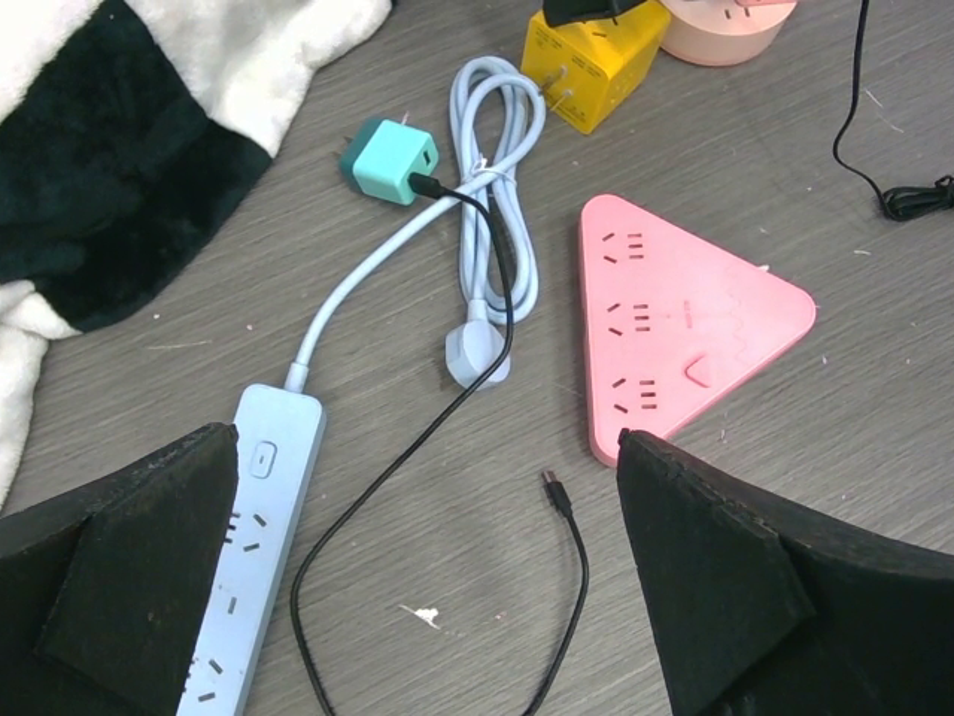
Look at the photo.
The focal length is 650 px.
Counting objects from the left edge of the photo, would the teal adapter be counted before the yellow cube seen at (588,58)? yes
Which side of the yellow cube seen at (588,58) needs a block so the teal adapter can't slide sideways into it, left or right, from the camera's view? left
